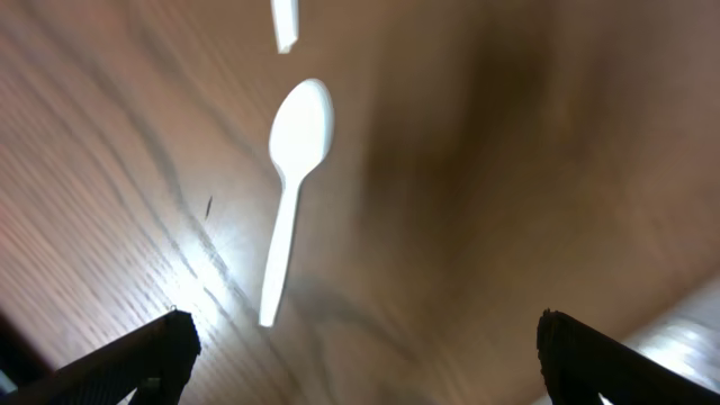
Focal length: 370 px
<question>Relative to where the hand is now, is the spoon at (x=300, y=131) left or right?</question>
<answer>Confirmed: left.</answer>
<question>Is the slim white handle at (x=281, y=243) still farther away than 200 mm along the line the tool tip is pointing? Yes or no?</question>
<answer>No.</answer>
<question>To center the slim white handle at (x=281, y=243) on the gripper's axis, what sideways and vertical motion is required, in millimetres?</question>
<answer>It's 54 mm left and 62 mm down.</answer>
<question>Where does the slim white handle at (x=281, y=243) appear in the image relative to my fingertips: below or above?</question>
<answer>The slim white handle at (x=281, y=243) appears above the fingertips in the image.</answer>
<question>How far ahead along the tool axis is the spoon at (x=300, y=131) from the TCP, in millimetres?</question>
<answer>168 mm from the fingertips.</answer>
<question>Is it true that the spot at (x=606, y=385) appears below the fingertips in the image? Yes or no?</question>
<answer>Yes.</answer>
